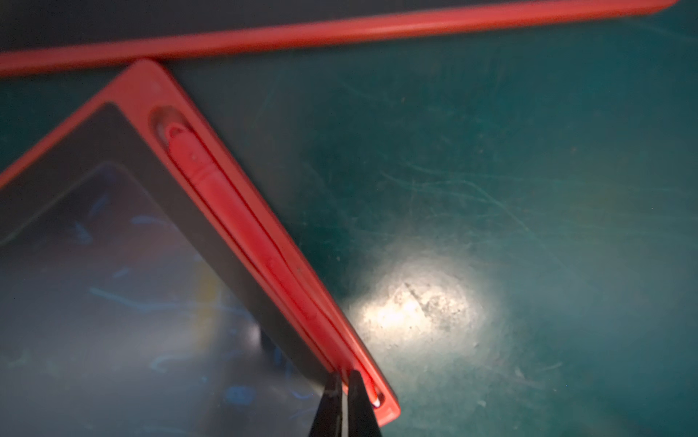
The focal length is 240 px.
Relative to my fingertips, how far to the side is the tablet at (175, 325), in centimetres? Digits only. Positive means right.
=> -5.8
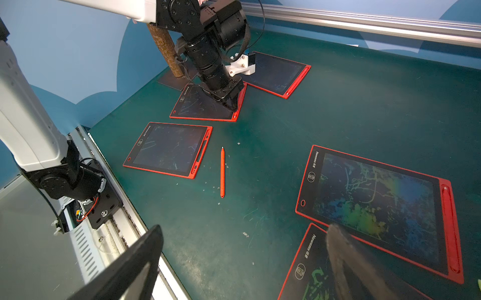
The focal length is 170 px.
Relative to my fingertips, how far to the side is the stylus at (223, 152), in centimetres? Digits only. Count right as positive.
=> -4.7
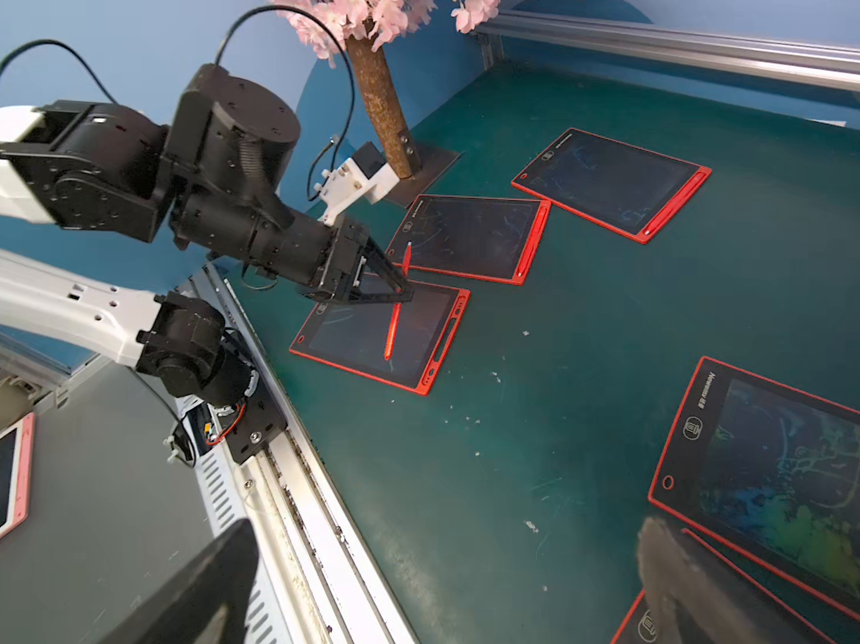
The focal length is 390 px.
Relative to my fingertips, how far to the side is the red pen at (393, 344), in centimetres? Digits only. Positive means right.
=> -6.2
